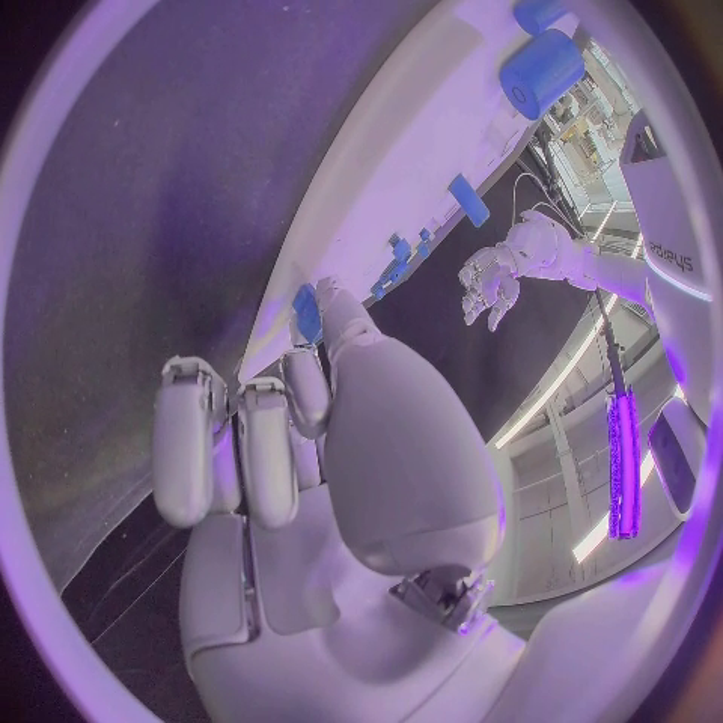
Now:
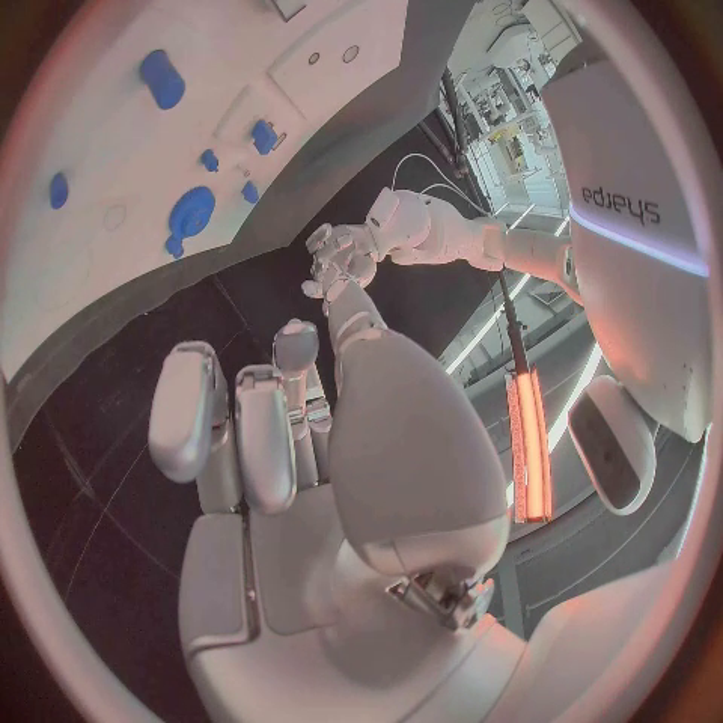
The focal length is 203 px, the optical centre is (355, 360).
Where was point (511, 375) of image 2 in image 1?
[611, 398]
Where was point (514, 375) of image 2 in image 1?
[614, 398]
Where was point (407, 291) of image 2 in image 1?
[509, 318]
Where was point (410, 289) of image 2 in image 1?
[512, 316]
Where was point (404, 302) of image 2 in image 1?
[506, 328]
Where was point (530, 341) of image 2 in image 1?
[627, 361]
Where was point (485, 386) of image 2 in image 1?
[585, 412]
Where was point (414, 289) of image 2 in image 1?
[516, 316]
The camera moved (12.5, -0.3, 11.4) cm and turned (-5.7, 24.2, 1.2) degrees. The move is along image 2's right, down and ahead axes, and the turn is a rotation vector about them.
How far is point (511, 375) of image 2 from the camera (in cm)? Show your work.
In image 1: (611, 398)
Lens distortion: too large to triangulate
Depth ≈ 53.5 cm
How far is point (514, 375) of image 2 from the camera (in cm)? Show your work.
In image 1: (614, 398)
Lens distortion: too large to triangulate
Depth ≈ 53.8 cm
